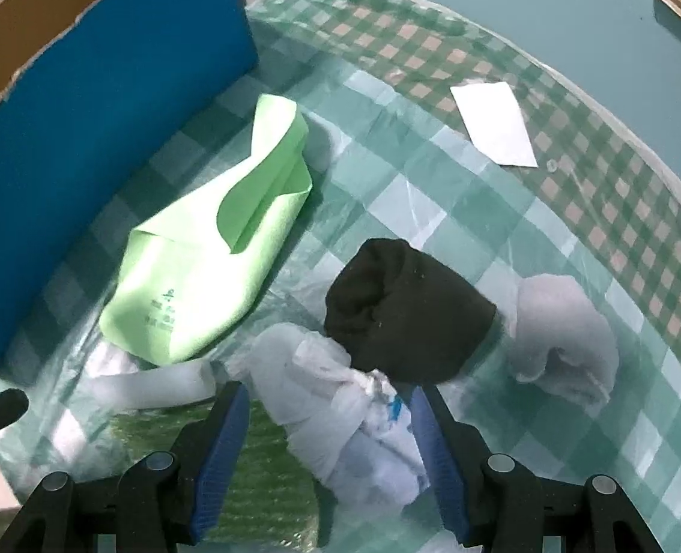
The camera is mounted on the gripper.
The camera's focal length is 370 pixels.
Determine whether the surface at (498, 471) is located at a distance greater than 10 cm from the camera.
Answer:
nope
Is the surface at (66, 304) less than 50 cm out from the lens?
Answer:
yep
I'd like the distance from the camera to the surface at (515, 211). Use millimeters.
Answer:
190 mm
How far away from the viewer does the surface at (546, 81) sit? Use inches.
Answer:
21.9 in
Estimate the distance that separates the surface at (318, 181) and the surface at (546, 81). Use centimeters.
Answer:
63.0 cm
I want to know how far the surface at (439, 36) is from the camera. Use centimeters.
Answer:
62.3 cm
